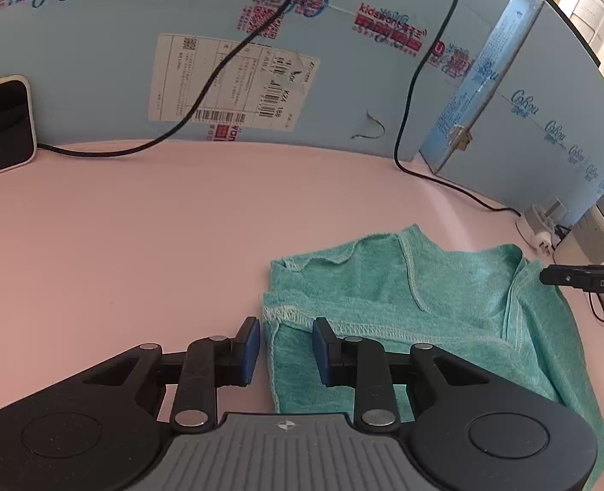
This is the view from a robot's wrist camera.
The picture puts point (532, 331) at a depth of 0.252m.
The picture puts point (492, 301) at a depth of 0.260m.
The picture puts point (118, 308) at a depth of 0.148m.
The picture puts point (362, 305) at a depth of 0.186m.
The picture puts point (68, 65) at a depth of 0.153m.
